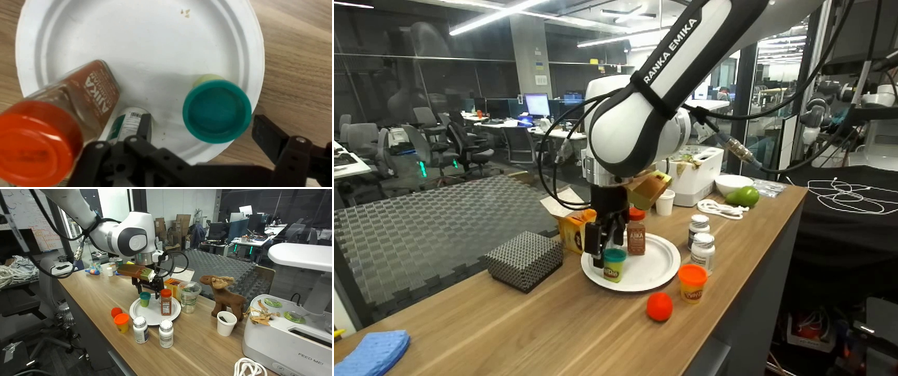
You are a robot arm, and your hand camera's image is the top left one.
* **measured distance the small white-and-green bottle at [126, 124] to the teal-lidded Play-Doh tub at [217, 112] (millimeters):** 76
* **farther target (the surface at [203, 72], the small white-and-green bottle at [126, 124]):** surface at [203, 72]
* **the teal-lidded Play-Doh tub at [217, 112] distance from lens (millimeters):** 150
